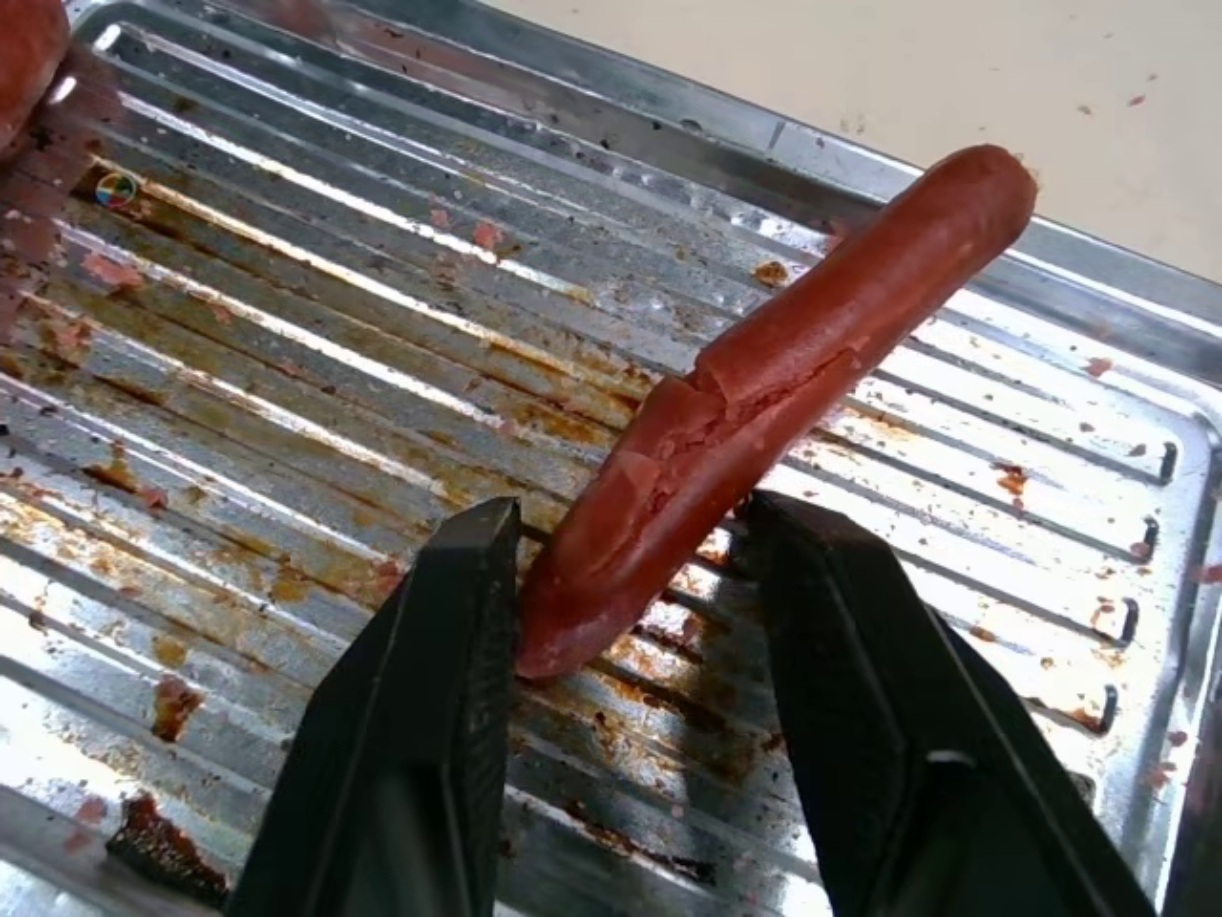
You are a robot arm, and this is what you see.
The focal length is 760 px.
**Question:** Estimate the distance between the camera and the sausage at (772, 394).
**Answer:** 9.9 centimeters

**Question:** how big is the sausage at (772, 394) lengthwise
**Answer:** 9.5 centimeters

**Question:** Teleop here, how wide is the sausage at (772, 394) so I can set the jaws?
**Answer:** 1.7 centimeters

